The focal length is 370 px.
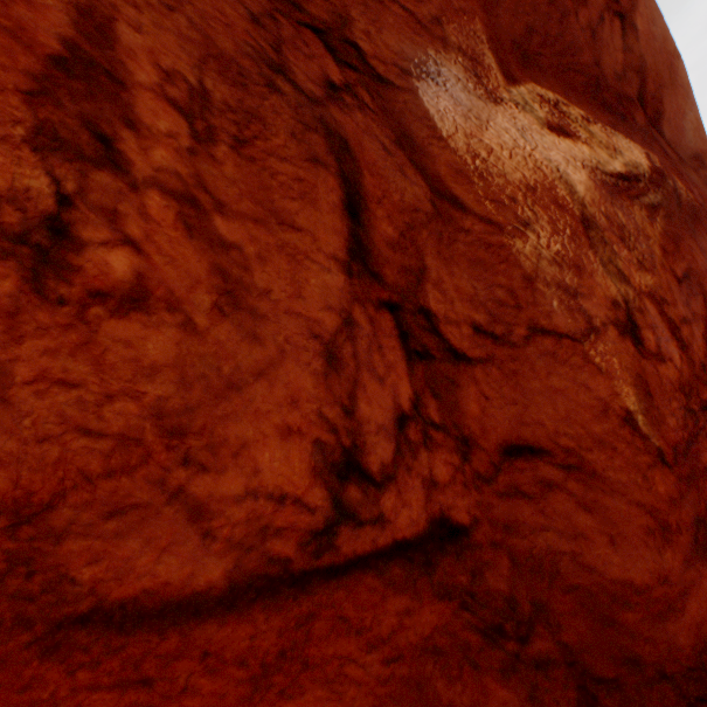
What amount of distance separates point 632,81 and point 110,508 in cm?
770

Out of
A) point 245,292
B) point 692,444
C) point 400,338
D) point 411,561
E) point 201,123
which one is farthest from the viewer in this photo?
point 692,444

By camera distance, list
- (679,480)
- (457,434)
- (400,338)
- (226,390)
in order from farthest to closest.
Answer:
(679,480) → (457,434) → (400,338) → (226,390)

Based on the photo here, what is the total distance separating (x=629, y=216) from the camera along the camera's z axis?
3.71m

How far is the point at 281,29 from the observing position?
2760 millimetres

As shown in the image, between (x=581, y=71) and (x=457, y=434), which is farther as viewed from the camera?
(x=581, y=71)

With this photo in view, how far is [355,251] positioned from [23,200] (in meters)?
1.54

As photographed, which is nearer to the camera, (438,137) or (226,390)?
(226,390)

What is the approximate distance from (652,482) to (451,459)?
174 cm

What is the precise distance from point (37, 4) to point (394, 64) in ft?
9.23

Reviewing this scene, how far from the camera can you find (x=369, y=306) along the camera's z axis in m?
2.28

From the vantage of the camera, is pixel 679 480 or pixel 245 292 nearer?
pixel 245 292

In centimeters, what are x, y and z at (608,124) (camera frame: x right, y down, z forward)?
(305, -274, 458)

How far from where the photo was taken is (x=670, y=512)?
292 cm

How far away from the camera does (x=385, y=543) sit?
2.01m

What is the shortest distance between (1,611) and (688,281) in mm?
5619

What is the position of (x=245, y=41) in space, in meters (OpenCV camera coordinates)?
(-0.65, -1.89, 2.28)

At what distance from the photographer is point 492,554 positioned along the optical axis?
8.49 feet

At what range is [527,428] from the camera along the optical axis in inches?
113

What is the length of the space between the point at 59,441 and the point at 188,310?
0.61m

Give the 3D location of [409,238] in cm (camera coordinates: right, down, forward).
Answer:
(39, -81, 267)

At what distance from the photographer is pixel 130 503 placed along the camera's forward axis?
1.29 meters

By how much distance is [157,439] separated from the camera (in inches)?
52.9
